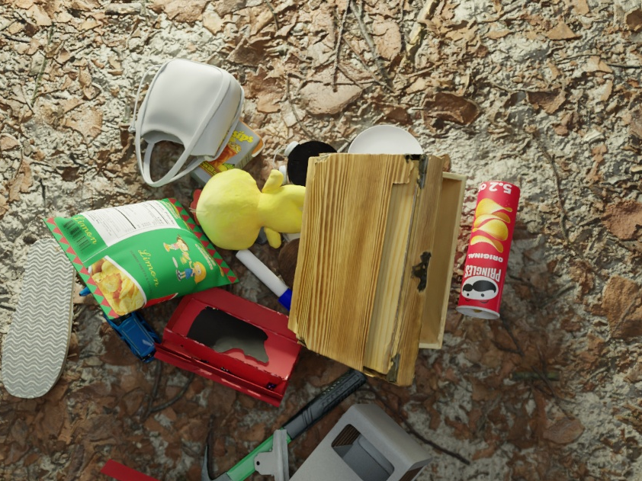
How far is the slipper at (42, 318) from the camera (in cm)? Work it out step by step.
Edges: (54, 239), (25, 398)
True size parallel to the image plane ~ 26.8 cm
Size in the image = sqrt((54 - 25)**2 + (398 - 239)**2) = 162 px
Focal length ~ 700 px
Distance = focal length * true size / size in the image = 700 * 26.8 / 162 = 115.8 cm
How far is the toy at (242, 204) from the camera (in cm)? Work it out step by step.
Edges: (193, 209), (303, 209)
True size parallel to the image plane ~ 17.9 cm
Size in the image = 303 - 193 = 110 px
Distance = focal length * true size / size in the image = 700 * 17.9 / 110 = 113.9 cm
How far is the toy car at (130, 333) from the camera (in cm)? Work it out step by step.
Edges: (115, 318), (150, 361)
True size parallel to the image plane ~ 9.1 cm
Size in the image = sqrt((150 - 115)**2 + (361 - 318)**2) = 55 px
Distance = focal length * true size / size in the image = 700 * 9.1 / 55 = 115.8 cm
